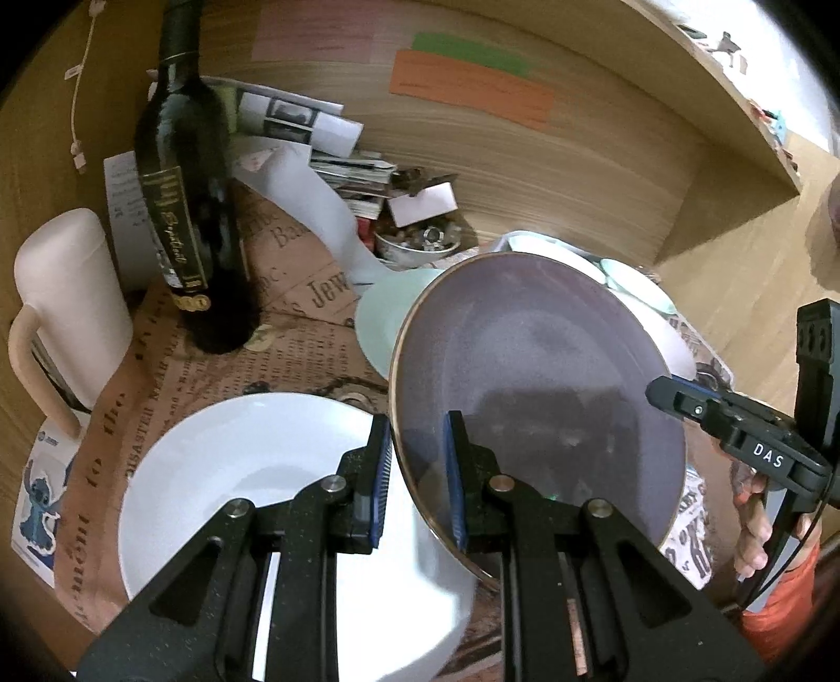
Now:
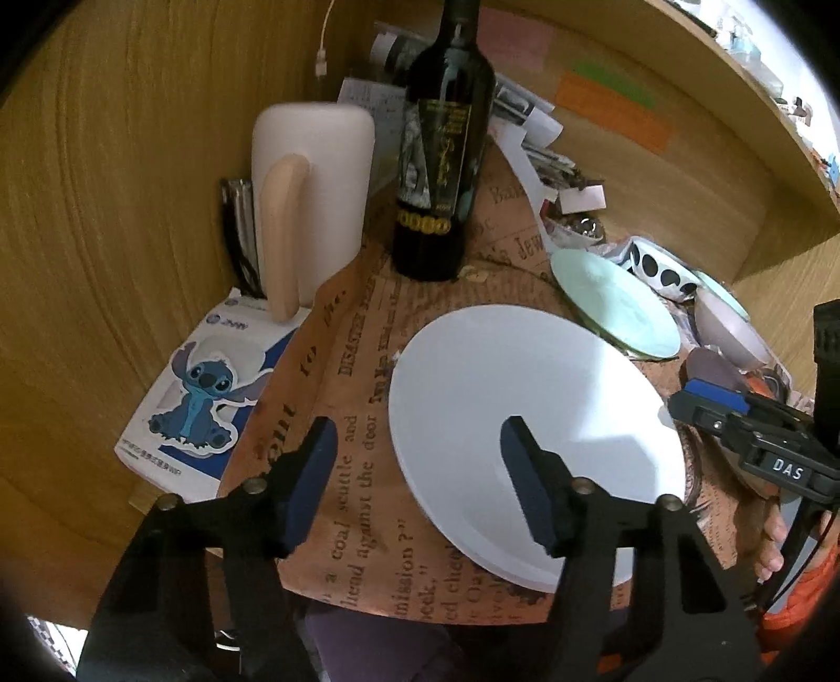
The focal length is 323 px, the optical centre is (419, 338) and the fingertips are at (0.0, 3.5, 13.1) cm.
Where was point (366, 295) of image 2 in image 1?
[157, 383]
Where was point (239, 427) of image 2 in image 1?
[55, 535]
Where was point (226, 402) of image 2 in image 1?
[48, 514]
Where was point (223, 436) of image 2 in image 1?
[49, 542]
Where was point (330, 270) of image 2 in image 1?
[102, 382]
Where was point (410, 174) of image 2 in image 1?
[157, 255]
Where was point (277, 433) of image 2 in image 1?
[79, 537]
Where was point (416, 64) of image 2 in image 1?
[137, 132]
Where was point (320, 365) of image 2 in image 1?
[108, 472]
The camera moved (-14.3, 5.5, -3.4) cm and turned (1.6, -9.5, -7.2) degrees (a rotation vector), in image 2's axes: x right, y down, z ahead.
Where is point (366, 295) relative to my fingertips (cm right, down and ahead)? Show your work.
In image 1: (157, 383)
Lens distortion: too large to triangulate
Depth ≈ 26.8 cm
Right of the camera = (x − centre x) × depth / focal length = (366 − 419) × 26.8 / 323 = -4.4 cm
Down from the camera = (y − centre y) × depth / focal length = (295 − 338) × 26.8 / 323 = -3.6 cm
From the fingertips = (right, down, depth) − fingertips = (-4.4, -3.6, 26.8) − (0.0, 3.5, 13.1) = (-4.4, -7.1, 13.7) cm
Is that point where the fingertips would close? no
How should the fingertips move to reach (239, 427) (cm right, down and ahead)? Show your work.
In image 1: (55, 535)
Lens distortion: too large to triangulate
Depth ≈ 13.0 cm
Right of the camera ≈ -8.4 cm
Down from the camera ≈ 4.2 cm
From the fingertips = (right, down, depth) − fingertips = (-8.4, 4.2, 13.0) − (0.0, 3.5, 13.1) = (-8.4, 0.7, -0.1) cm
Is that point where the fingertips would close? no
